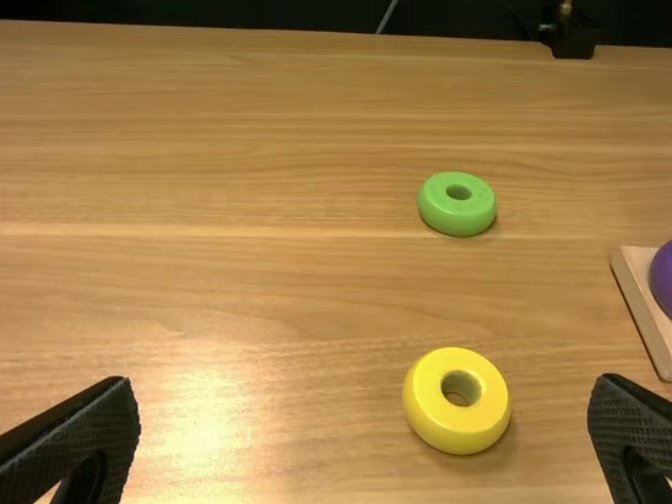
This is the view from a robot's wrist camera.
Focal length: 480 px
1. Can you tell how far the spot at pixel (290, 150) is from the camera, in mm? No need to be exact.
380 millimetres
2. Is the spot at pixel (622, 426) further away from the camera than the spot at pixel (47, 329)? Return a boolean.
False
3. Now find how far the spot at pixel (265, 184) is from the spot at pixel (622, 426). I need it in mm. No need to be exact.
302 millimetres
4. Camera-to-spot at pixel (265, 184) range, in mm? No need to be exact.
348 millimetres
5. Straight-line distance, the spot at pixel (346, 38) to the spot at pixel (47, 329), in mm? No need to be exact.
442 millimetres
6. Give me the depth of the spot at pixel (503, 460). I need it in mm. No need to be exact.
209 millimetres
